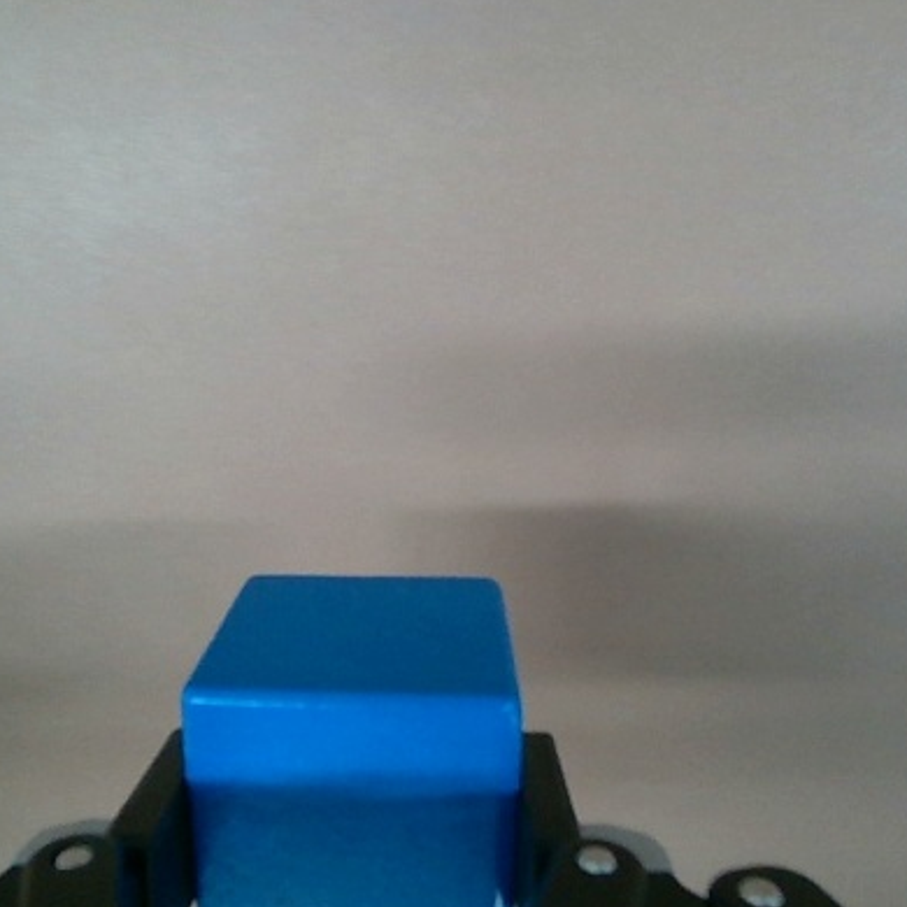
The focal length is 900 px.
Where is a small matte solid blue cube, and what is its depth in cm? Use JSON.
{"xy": [352, 701], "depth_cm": 13.0}
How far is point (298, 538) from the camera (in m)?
0.299
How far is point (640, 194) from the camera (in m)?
0.270
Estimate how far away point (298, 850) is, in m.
0.134
